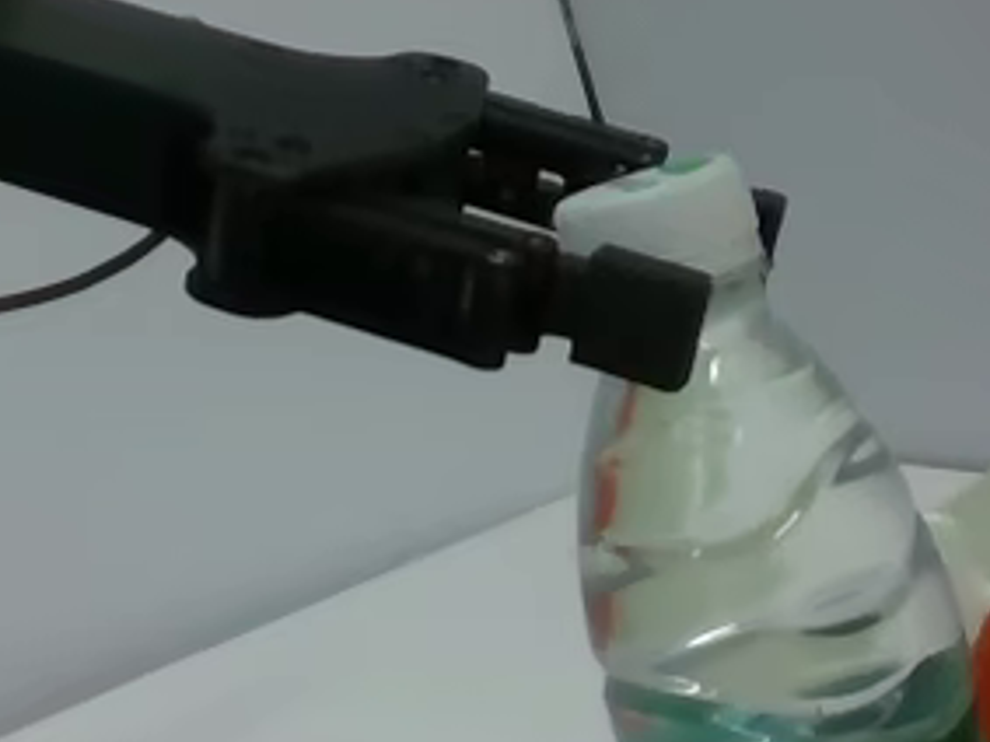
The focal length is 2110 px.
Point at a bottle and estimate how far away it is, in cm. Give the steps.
Position in the image: (764, 579)
Edge pixels: (609, 709), (958, 619)
Span in the image = √((958 - 609)² + (709 - 619)²) = 360 px
Physical span ≈ 5.9 cm
Depth = focal length · physical span / span in the image = 2110 · 5.9 / 360 = 34.6 cm
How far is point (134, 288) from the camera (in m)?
0.83
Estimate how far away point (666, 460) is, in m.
0.34
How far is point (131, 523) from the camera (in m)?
0.84
